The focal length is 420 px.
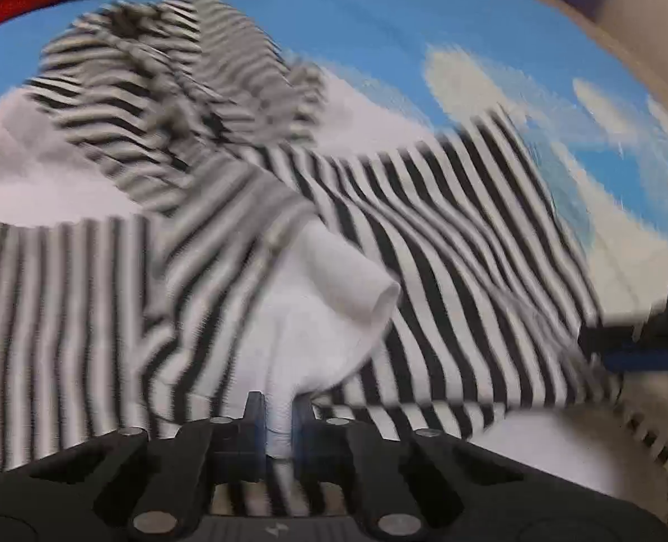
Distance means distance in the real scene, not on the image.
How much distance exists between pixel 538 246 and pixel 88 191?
288 millimetres

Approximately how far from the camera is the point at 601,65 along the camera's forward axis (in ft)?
2.13

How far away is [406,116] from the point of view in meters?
0.33

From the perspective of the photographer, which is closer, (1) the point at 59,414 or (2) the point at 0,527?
(2) the point at 0,527

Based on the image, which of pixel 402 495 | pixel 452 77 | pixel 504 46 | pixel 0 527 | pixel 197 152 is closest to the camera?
pixel 0 527

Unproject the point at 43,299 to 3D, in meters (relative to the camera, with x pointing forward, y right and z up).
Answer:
(0.172, -0.145, -0.012)

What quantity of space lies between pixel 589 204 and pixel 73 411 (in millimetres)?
406

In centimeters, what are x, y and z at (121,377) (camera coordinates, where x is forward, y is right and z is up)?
(16.2, -9.3, -4.6)

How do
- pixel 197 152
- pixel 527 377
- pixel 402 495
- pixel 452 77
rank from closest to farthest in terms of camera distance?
pixel 402 495
pixel 527 377
pixel 197 152
pixel 452 77

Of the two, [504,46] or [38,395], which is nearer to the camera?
[38,395]

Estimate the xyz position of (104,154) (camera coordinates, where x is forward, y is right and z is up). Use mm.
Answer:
(227, -142, 77)

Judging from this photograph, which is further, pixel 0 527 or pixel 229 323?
pixel 229 323

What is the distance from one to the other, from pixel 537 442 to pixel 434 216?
5.71 inches

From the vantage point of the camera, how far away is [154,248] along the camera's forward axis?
0.20m

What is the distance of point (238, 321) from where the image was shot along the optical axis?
179 millimetres

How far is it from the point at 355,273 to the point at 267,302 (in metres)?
0.04

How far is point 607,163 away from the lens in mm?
385

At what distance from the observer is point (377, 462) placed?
0.266 feet

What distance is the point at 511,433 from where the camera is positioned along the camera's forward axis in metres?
0.18

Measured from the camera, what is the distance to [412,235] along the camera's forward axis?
234 mm

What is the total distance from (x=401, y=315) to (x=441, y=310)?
24 millimetres

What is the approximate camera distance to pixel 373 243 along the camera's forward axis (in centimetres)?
22.3

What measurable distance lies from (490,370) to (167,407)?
155 mm
